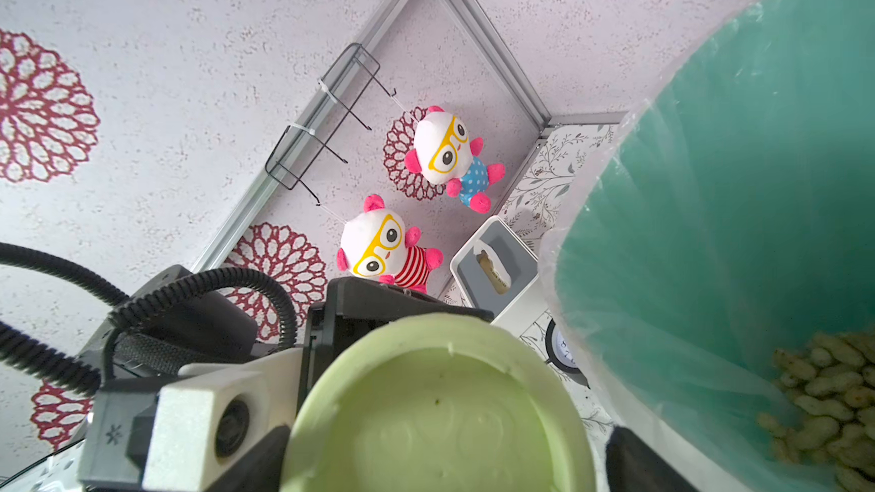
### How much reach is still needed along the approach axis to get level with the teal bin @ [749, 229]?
15cm

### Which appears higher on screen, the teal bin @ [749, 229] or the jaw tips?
the teal bin @ [749, 229]

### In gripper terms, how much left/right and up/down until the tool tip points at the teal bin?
20cm to the right / 0cm up

